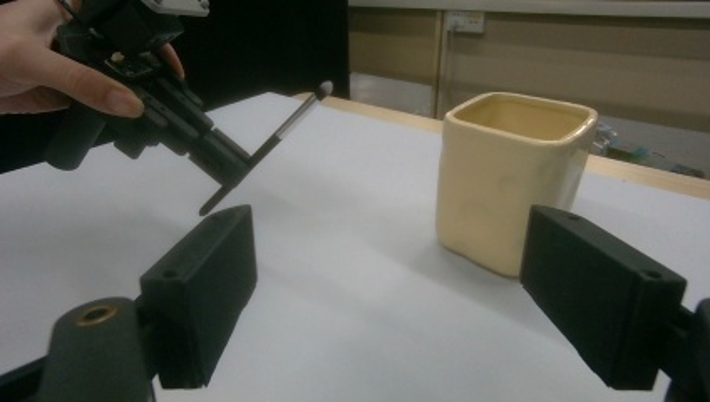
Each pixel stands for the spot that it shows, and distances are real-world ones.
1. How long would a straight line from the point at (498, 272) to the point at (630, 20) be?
Estimated: 140.6 centimetres.
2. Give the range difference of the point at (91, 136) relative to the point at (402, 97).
About -196.0 centimetres.
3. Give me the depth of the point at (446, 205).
27.7 centimetres or so.
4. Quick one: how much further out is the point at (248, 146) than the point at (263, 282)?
20.6 centimetres behind.
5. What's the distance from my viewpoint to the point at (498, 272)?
It's about 27.2 centimetres away.
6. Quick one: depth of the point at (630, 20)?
Roughly 120.7 centimetres from the viewpoint.
